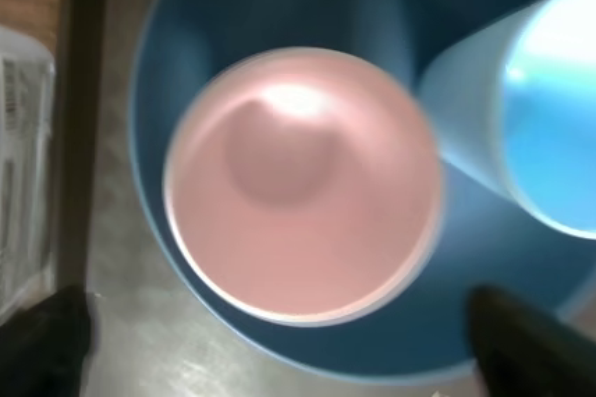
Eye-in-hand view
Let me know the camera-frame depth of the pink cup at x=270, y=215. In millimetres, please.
approximately 135 mm

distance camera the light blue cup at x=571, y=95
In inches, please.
approximately 6.7 in

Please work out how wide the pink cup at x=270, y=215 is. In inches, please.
approximately 2.9 in

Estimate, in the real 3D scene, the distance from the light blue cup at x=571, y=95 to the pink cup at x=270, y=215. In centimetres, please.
approximately 12.6 cm

